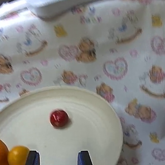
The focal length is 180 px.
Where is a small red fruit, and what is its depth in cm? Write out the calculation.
Location: (59, 118)
Endpoints: (55, 109), (63, 128)
Size in the image = √((63 − 55)² + (128 − 109)²) = 21 px
Real size ≈ 2.7 cm
Depth = focal length × real size ÷ size in the image = 180 × 2.7 ÷ 21 = 23.1 cm
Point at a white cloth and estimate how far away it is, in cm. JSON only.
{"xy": [161, 76], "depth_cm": 21.3}
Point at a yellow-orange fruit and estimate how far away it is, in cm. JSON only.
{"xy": [18, 154], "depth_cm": 19.9}
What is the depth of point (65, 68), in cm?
26.1
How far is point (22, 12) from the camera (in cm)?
25.0
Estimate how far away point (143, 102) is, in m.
0.237
